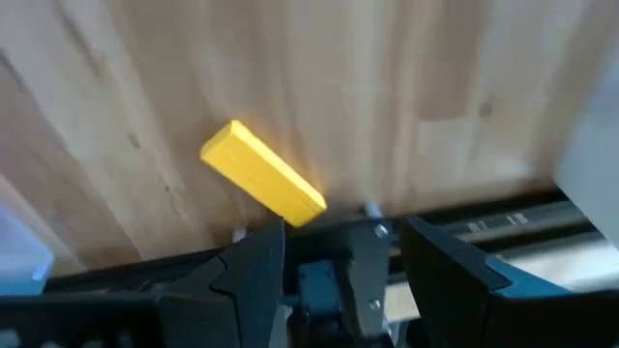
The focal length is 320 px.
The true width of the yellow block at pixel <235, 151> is 3.2 cm.
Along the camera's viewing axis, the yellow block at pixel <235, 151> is 19.1 cm out.
